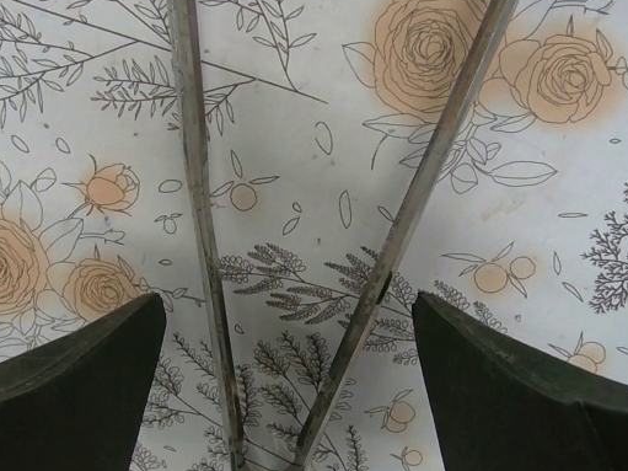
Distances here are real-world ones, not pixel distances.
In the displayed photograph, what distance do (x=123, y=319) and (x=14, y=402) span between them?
0.048 m

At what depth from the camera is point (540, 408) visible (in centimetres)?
7.6

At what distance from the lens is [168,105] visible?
0.520 feet

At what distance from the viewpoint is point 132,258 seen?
17.1 centimetres

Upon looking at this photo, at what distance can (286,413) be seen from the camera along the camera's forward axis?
183 millimetres

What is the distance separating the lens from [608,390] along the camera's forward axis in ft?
0.258

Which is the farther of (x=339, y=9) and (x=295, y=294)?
(x=295, y=294)

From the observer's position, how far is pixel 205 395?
0.182m

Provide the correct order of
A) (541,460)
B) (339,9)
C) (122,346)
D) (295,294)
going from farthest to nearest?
(295,294) > (339,9) > (122,346) > (541,460)

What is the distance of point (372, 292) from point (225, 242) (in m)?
0.055

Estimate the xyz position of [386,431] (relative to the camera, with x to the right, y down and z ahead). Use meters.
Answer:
(0.027, 0.074, 0.183)

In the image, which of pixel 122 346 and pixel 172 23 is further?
pixel 172 23

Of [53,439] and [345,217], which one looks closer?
[53,439]

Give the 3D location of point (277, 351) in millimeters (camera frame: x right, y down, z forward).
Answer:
(-14, 43, 177)

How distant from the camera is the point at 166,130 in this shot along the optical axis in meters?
0.160

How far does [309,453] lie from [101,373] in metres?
0.111

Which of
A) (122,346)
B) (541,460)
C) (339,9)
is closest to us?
(541,460)

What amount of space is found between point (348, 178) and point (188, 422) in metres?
0.113

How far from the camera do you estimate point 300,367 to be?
0.178 metres

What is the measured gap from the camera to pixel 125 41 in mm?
154

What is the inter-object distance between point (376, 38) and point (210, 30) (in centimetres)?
5.3

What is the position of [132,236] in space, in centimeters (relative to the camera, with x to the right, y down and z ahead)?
(-6.5, 0.0, 16.9)

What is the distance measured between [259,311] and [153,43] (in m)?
0.097
